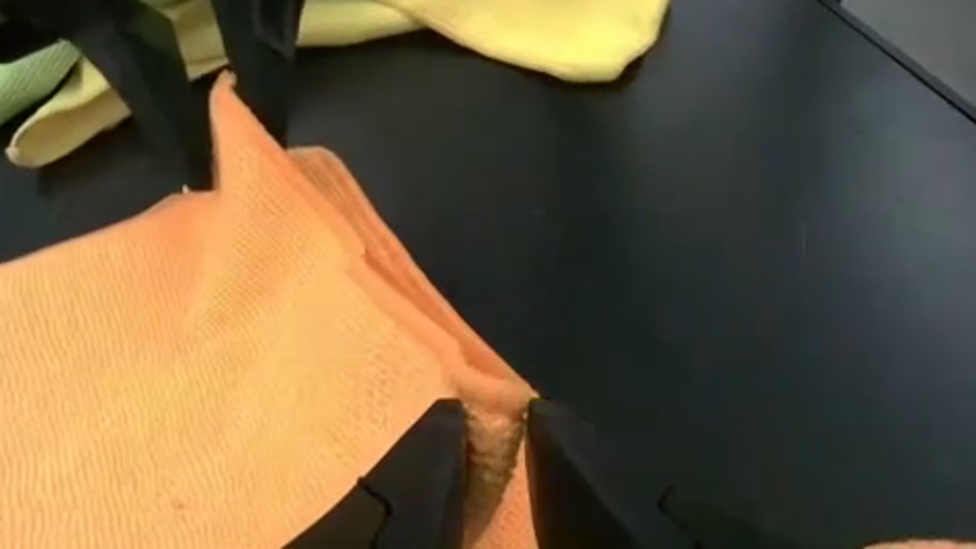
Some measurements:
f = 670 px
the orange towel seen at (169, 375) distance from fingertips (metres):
0.134
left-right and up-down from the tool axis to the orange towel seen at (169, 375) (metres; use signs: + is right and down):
(-0.094, 0.032)
